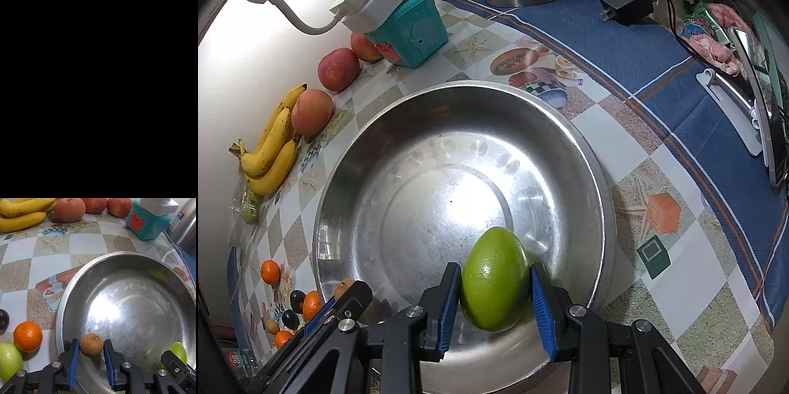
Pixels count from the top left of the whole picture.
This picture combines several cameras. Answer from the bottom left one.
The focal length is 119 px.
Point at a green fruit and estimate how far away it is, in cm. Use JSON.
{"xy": [8, 360], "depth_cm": 9.8}
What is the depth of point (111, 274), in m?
0.17
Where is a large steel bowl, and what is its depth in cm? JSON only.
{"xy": [145, 275], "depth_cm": 18.0}
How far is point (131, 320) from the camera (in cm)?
16.2
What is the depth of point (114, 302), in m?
0.17
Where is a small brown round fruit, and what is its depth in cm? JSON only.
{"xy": [91, 344], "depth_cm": 11.6}
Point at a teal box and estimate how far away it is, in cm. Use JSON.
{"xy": [148, 222], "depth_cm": 17.4}
